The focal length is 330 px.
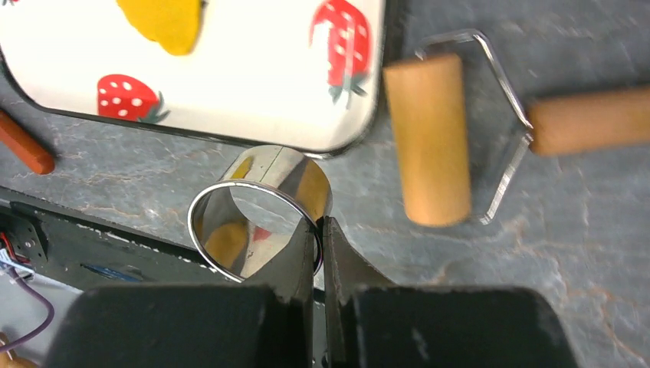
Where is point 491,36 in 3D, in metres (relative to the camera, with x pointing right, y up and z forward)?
(0.093, 0.082, 0.181)

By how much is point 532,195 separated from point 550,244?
39mm

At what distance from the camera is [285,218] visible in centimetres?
28.3

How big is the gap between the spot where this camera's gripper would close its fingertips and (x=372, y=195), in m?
0.104

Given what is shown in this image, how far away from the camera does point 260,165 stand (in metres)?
0.137

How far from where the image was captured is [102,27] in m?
0.263

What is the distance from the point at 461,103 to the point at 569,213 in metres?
0.103

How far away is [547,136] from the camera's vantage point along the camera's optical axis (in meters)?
0.162

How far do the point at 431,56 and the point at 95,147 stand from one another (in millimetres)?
326

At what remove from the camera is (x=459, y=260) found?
0.243 m

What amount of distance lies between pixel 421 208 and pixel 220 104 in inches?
6.59

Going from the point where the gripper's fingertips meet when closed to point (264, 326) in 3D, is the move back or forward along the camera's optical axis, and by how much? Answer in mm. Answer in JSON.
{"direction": "back", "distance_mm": 114}

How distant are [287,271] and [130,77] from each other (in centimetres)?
26.6

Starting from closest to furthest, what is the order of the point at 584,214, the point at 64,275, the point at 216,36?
the point at 584,214 < the point at 216,36 < the point at 64,275

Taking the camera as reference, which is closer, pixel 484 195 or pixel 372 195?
pixel 484 195

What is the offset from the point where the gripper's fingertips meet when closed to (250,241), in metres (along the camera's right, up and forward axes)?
(-0.036, -0.011, 0.017)

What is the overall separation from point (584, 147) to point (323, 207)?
0.134 metres

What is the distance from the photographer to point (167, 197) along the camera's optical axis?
32.3 cm

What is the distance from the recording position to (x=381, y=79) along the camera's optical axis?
0.206m

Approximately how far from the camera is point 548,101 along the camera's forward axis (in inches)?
6.49

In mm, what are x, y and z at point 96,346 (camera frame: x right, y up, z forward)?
(-21, -15, 31)

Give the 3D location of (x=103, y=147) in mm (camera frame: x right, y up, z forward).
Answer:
(-218, 38, 325)

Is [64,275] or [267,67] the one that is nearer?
[267,67]

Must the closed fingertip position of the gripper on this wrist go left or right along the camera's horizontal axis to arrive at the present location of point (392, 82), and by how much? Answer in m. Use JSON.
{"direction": "right", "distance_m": 0.038}

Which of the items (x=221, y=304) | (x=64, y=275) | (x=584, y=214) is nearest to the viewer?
(x=221, y=304)

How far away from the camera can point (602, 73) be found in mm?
171

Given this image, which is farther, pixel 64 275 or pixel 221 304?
pixel 64 275
